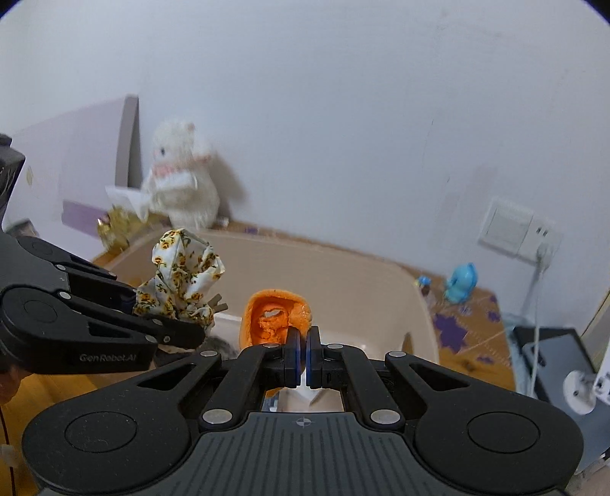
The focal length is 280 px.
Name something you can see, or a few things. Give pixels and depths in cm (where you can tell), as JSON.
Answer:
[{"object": "blue toy", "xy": [461, 282], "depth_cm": 41.2}, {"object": "dark box", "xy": [549, 355]}]

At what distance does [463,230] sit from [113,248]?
0.64m

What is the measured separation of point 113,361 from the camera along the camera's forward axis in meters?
0.11

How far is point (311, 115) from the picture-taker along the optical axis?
0.44 meters

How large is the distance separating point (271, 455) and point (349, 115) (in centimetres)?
48.2

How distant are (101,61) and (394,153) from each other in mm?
833

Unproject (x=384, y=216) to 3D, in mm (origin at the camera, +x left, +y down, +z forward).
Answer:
(-149, -91, 493)

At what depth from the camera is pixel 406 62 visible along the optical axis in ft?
1.12

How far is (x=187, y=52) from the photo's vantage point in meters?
0.44

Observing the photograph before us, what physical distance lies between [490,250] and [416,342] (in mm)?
340

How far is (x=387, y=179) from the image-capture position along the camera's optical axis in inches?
17.98

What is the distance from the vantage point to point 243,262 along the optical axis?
12.68 inches

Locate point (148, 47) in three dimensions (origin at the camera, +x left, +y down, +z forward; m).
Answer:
(0.364, -0.521, 0.447)

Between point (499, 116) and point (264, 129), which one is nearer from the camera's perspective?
point (499, 116)

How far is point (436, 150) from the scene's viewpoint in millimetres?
400

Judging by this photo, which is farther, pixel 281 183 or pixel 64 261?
pixel 281 183

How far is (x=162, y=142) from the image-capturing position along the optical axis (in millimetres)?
450

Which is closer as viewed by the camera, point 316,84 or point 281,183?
point 316,84
